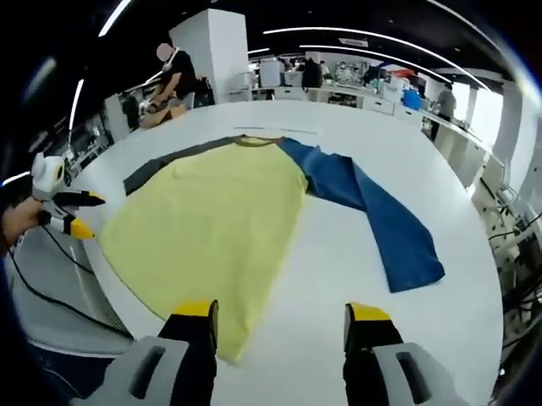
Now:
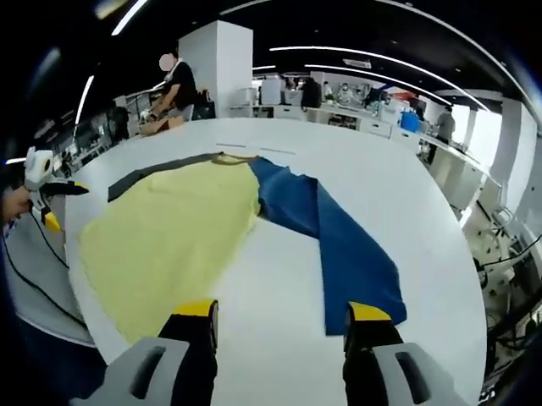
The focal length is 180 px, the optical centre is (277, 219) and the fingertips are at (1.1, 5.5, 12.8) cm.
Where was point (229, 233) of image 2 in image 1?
[285, 210]
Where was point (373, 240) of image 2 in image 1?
[408, 210]
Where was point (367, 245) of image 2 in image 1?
[405, 215]
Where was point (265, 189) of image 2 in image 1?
[305, 167]
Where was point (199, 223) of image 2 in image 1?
[248, 204]
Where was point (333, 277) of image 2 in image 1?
[385, 244]
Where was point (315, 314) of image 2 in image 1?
[380, 278]
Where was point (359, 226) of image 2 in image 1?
[394, 198]
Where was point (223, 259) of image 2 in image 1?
[287, 236]
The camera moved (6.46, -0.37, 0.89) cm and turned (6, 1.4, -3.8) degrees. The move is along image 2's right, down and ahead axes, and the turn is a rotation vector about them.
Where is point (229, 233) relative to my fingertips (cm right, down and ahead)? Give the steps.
Same point in image 1: (285, 210)
Lens distortion: small
Corrected for the turn = (285, 210) rotated by (-6, -1.4, 3.8) degrees = (281, 229)
Disparity in x = 281 - 229 = 52 px
Pixels from centre = 281 - 277 = 4 px
Depth = (focal length × move right - pixels from centre × move ahead) / disparity = (180 × 6.46 - 4 × 0.89) / 52 = (1162.8 - 3.56) / 52 = 1159.24 / 52 = 22.3 cm
Right of the camera ≈ -6.1 cm
Down from the camera ≈ 1.7 cm
From the fingertips = (right, down, depth) - fingertips = (-6.1, 1.7, 22.3) - (1.1, 5.5, 12.8) = (-7.2, -3.8, 9.5) cm
Would closing now pinch that exact spot? no
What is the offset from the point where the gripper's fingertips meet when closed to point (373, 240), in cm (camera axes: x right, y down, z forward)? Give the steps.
Same point in image 1: (408, 210)
Lens distortion: too large to triangulate
Depth by eye ≈ 20.6 cm
Right of the camera ≈ 12.3 cm
Down from the camera ≈ 2.7 cm
From the fingertips = (right, down, depth) - fingertips = (12.3, 2.7, 20.6) - (1.1, 5.5, 12.8) = (11.2, -2.8, 7.8) cm
Would closing now pinch that exact spot? no
